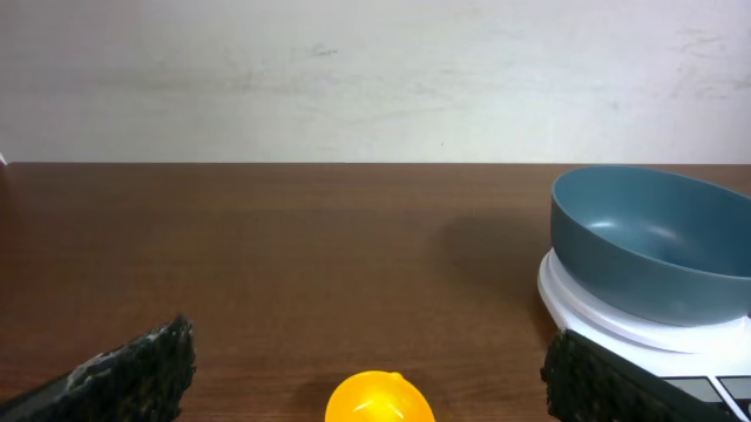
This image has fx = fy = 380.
Want to know: the yellow scoop or the scale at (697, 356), nearer the gripper tips? Answer: yellow scoop
Tell me the sideways distance I'd have to cover to line up with the bowl at (650, 226). In millimetres, please. Answer: right: 265
if the hand moves 120 millimetres straight ahead, does it still fall short of the bowl at (650, 226) Answer: yes
